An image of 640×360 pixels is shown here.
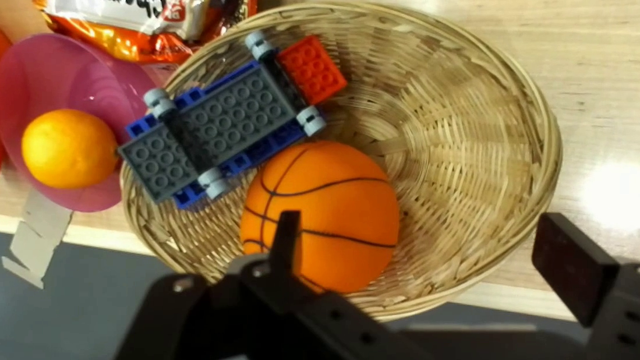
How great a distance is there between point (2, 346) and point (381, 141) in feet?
8.45

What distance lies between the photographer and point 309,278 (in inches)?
8.19

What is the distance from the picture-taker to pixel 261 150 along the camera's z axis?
0.22 m

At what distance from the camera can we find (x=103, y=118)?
1.075 ft

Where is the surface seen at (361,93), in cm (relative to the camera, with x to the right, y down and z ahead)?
(2.5, -5.2, 25.5)

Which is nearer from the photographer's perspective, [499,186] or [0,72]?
[499,186]

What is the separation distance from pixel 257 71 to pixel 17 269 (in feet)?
1.18

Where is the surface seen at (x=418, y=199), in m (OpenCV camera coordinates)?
(0.060, 0.012, 0.256)

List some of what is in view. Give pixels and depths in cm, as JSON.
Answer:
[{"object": "shiny packet", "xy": [137, 11], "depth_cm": 25.3}]

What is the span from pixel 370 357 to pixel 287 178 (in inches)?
5.38

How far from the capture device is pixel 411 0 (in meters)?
0.24

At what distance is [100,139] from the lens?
304mm

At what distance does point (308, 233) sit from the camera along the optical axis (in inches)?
7.88

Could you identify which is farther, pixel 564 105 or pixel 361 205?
pixel 564 105

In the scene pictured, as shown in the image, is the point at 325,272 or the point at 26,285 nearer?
the point at 325,272

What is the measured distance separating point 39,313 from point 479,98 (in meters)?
2.28

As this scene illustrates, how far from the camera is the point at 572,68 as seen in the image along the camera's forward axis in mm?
222

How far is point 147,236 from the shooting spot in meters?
0.26
